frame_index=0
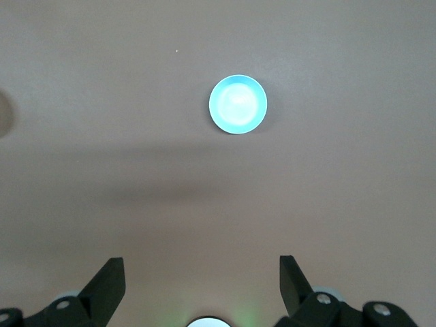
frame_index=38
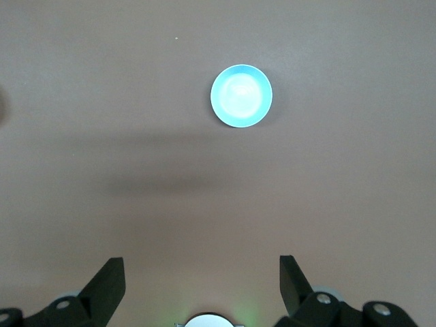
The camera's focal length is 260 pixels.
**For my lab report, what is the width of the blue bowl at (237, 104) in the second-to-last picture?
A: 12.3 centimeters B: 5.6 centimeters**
A

